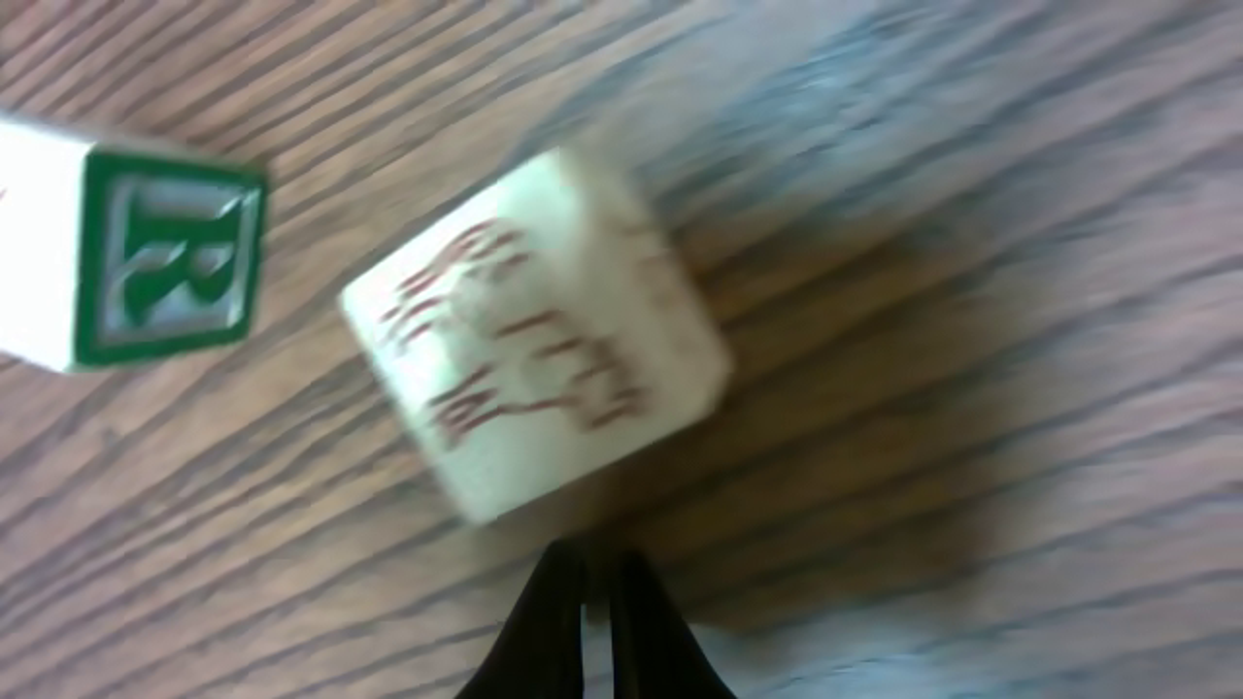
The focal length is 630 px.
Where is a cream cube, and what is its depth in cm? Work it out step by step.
Location: (540, 354)
Opposite edges: (462, 204), (611, 461)
Span in pixels = sqrt((611 - 462)^2 + (461 - 204)^2) = 297 px
Real span: about 3.0 cm
Depth = focal length * real span / span in pixels = 630 * 3.0 / 297 = 6.4 cm
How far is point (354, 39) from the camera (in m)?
0.096
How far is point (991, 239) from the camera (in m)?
0.079
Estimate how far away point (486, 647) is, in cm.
10.6
